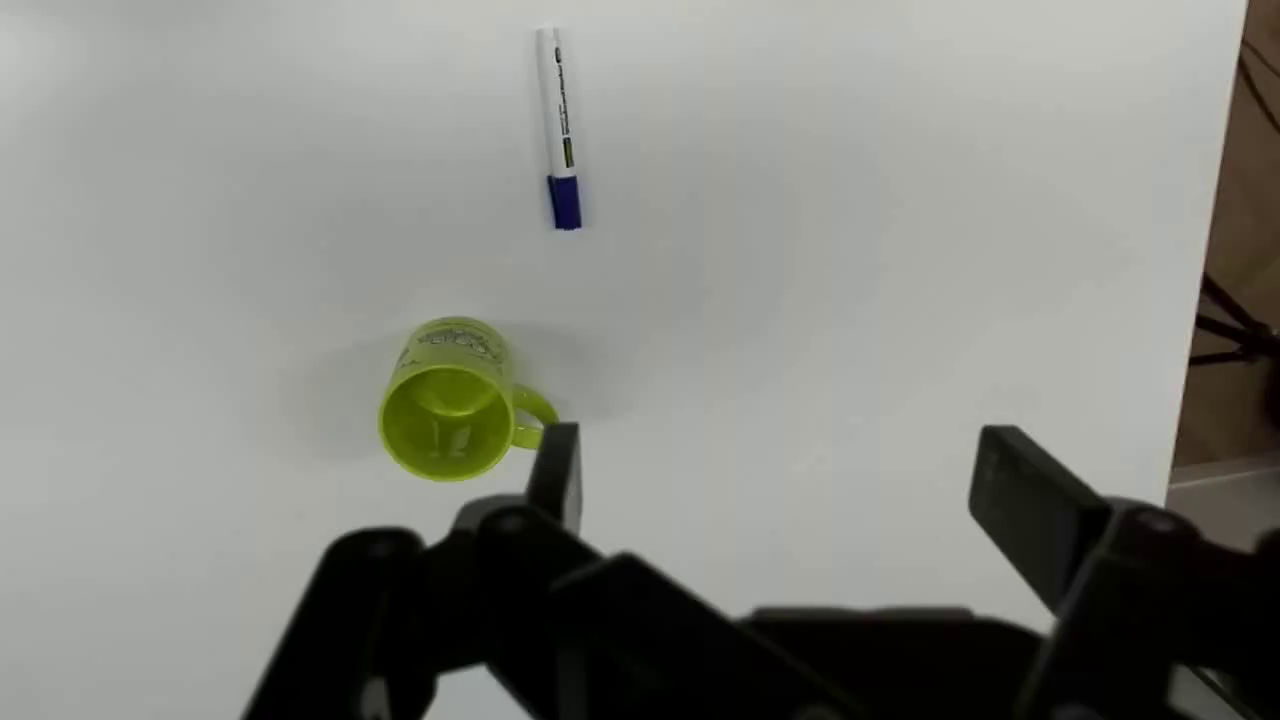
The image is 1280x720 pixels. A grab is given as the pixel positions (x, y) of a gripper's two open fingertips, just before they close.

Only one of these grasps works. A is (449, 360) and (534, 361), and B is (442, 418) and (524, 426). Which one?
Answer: B

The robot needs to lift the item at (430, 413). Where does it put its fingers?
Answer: [[383, 368], [523, 391]]

